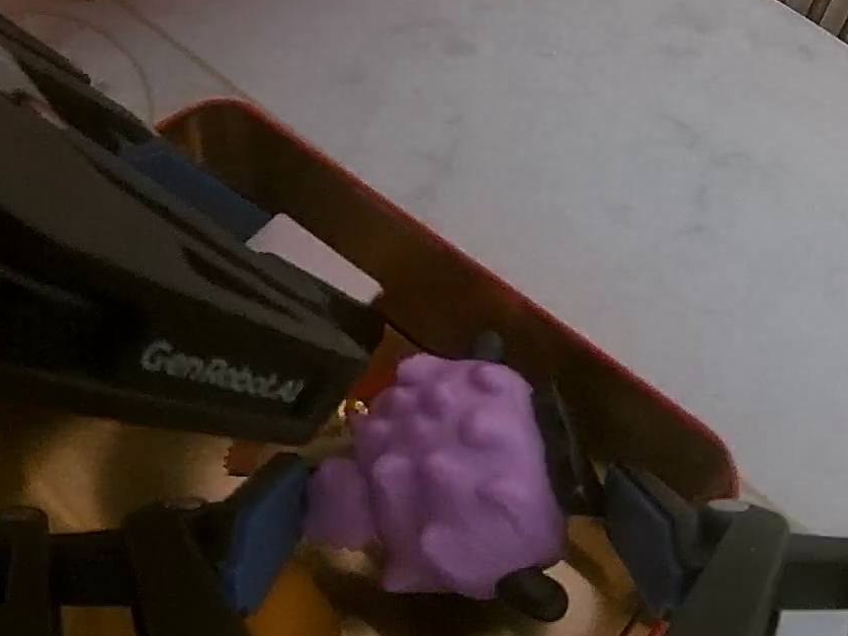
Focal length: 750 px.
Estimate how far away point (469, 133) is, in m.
0.307
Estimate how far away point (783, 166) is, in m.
0.323
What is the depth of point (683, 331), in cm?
25.9
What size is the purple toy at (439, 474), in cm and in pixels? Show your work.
True size ≈ 4.3 cm
Endpoints: (431, 591), (448, 361)
Apparent size = √((448 - 431)² + (591 - 361)²) = 231 px
